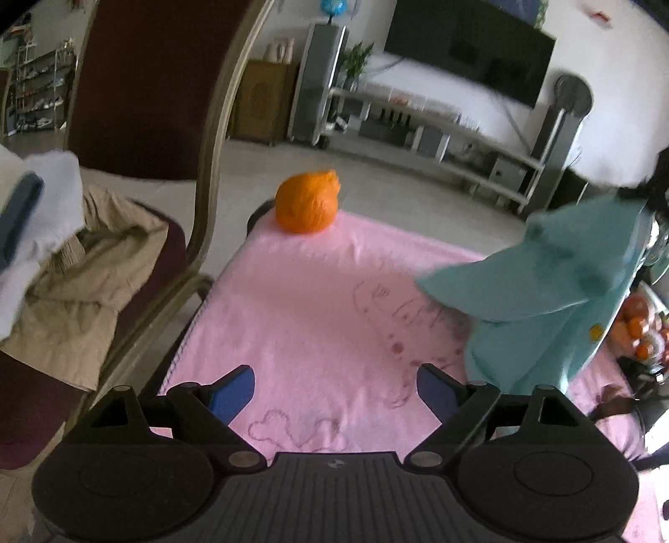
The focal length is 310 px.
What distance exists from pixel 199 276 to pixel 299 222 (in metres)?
0.16

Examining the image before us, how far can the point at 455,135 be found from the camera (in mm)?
1916

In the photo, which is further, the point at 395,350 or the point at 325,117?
the point at 325,117

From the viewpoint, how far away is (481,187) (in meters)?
2.08

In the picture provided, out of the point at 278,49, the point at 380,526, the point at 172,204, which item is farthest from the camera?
the point at 278,49

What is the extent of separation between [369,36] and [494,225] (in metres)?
1.57

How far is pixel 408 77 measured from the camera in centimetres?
175.3

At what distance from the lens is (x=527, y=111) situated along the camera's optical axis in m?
1.70

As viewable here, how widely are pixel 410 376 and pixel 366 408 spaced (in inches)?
2.55

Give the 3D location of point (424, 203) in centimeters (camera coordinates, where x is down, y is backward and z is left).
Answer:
(-53.9, -173.1, -51.1)

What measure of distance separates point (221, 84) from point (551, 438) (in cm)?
41.8

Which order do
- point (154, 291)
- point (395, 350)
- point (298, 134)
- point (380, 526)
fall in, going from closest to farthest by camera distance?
point (380, 526) < point (154, 291) < point (395, 350) < point (298, 134)

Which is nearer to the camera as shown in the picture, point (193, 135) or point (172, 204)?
point (193, 135)

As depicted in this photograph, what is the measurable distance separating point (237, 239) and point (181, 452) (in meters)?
1.10

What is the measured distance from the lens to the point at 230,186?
4.551 ft

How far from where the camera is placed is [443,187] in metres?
2.07

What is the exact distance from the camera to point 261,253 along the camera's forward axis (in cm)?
40.4

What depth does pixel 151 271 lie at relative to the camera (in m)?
0.27

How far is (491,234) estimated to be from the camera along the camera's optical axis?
1.66 meters

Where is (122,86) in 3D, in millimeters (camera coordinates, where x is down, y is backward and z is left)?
(-303, -292, 313)

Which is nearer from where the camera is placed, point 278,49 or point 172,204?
point 172,204

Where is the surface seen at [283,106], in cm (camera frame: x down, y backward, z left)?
(-126.6, -179.7, 36.4)
